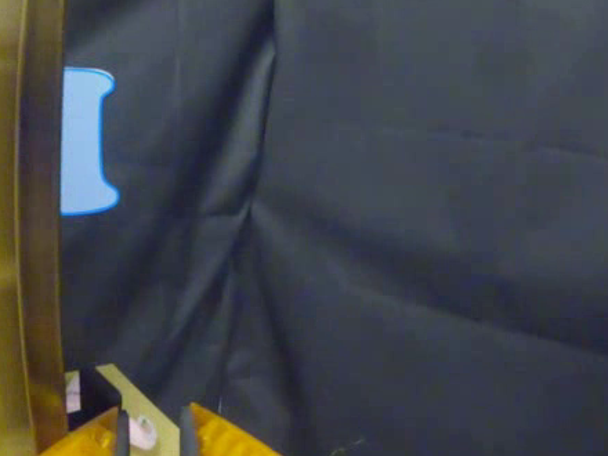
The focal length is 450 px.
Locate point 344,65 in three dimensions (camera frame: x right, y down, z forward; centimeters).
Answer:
(10.6, -37.0, 86.4)

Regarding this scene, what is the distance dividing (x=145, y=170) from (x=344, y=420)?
0.755 metres

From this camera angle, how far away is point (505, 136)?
69.2cm

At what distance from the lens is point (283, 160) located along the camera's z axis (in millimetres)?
977

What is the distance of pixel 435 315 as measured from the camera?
2.584 feet

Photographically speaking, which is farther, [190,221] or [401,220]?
[190,221]

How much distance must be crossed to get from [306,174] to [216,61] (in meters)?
0.336

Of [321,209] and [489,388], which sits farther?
[321,209]

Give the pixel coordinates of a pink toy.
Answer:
[140,433]

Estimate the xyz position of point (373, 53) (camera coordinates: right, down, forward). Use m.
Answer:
(0.165, -0.382, 0.822)

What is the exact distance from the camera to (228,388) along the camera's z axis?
1177 mm

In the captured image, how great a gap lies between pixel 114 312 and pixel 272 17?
0.857 meters

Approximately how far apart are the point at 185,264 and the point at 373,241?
433 mm

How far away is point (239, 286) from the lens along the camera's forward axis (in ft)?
3.623

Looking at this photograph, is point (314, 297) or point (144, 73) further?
point (314, 297)

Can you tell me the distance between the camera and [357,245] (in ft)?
2.892

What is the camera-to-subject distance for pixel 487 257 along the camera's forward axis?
72.4 centimetres

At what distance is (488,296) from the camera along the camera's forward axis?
725 millimetres
